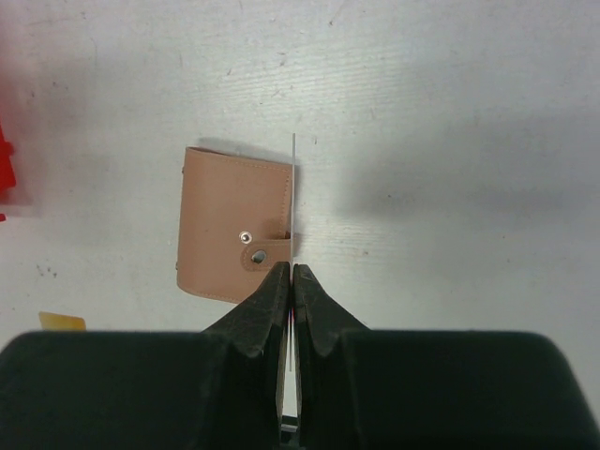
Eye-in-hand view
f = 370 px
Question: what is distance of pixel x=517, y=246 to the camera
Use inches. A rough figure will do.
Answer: It's roughly 9 inches from the lens.

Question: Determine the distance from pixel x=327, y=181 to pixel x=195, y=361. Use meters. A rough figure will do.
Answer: ~0.21 meters

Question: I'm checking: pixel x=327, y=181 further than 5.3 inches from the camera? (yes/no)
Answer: Yes.

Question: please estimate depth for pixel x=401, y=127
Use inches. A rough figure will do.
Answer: Roughly 9 inches.

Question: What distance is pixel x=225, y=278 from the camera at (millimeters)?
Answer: It's about 262 millimeters away.

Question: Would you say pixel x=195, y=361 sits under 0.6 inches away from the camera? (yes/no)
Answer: No.

